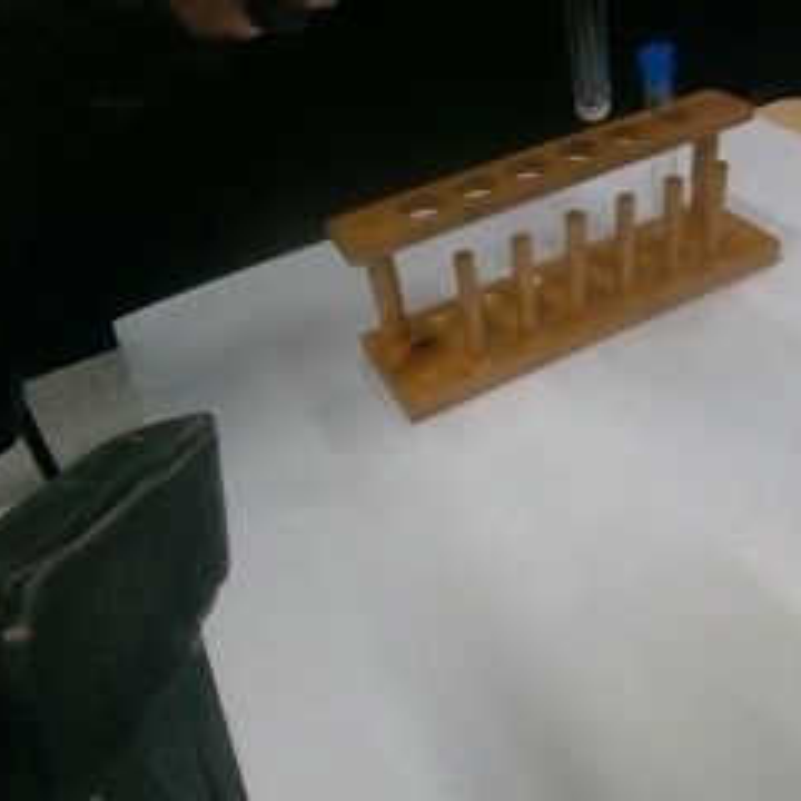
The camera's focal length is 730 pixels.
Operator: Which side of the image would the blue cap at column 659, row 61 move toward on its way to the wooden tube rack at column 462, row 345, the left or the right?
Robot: Left.
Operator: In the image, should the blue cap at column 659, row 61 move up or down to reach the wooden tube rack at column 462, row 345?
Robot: Down.
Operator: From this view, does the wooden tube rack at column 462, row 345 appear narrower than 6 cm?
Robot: No.
